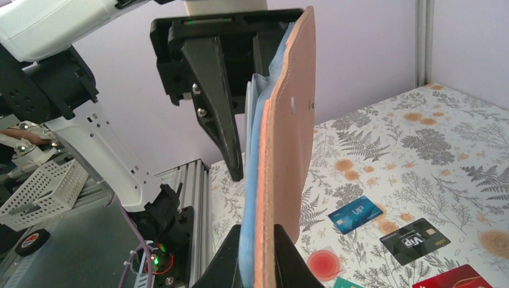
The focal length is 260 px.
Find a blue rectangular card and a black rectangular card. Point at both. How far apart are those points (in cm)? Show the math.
Blue rectangular card: at (359, 211), depth ≈ 48.0 cm
Black rectangular card: at (418, 239), depth ≈ 40.5 cm
Offset in the image plane ≈ 6.8 cm
Depth offset = 48.0 - 40.5 = 7.5 cm
Total distance = sqrt(offset in the image plane^2 + depth offset^2) = sqrt(6.8^2 + 7.5^2) = 10.1 cm
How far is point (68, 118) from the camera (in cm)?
35.1
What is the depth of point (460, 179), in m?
0.468
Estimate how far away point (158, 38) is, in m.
0.156
